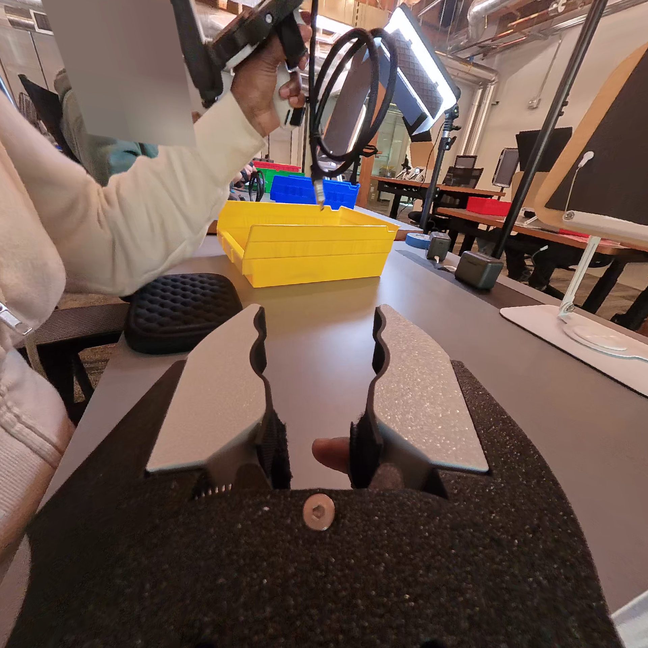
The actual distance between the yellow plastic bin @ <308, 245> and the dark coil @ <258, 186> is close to 28.3 in.
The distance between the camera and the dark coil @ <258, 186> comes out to 39.4 in.
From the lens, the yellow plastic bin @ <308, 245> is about 17.1 in away.
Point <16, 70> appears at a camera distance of 137.4 in.
